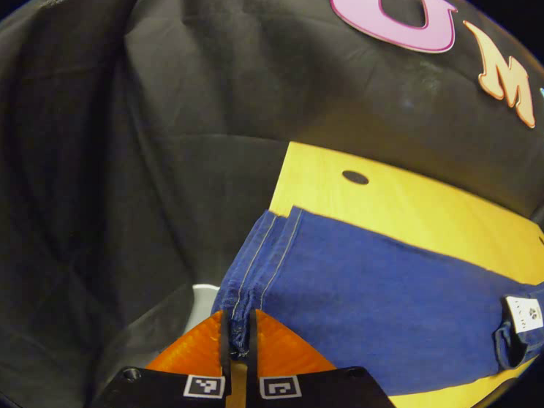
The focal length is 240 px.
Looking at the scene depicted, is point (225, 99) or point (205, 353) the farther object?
point (225, 99)

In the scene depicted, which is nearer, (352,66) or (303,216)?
(303,216)

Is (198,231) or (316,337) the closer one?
(316,337)

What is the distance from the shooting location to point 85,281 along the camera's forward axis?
1.036ft

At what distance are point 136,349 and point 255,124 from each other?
688 mm

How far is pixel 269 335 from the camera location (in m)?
0.101

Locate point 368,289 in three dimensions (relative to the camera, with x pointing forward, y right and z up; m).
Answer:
(0.198, 0.095, -0.090)

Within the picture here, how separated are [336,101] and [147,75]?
0.474m

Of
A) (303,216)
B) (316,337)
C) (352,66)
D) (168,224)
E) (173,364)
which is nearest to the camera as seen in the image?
(173,364)

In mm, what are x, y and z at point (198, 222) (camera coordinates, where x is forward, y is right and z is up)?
(635, -207, -59)

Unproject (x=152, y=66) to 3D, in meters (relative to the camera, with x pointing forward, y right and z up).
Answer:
(0.450, -0.290, 0.413)

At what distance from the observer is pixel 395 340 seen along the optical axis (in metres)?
0.149

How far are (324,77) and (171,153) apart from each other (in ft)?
1.389

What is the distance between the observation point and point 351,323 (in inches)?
6.50

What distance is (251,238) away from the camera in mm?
243

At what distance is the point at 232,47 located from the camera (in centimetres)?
41.3

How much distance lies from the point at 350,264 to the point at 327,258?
2.6 cm

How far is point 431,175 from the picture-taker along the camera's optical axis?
49.3 centimetres

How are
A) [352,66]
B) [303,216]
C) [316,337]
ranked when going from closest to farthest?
[316,337] < [303,216] < [352,66]

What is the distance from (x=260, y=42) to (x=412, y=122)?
0.383 meters

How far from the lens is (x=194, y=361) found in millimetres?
71

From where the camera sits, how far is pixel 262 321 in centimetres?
11.7

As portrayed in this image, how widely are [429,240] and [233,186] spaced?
0.469 m
